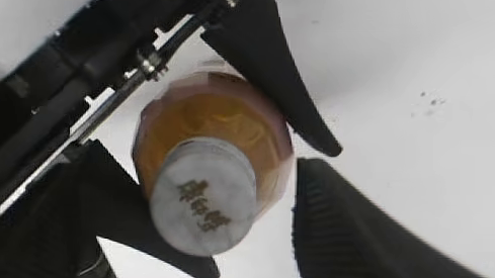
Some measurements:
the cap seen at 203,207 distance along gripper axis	0.5 inches.
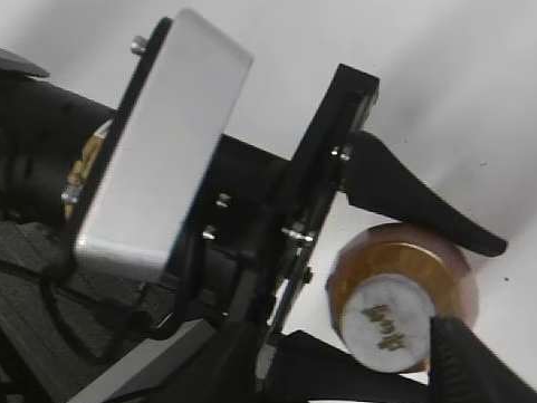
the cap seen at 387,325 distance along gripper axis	1.8 inches.
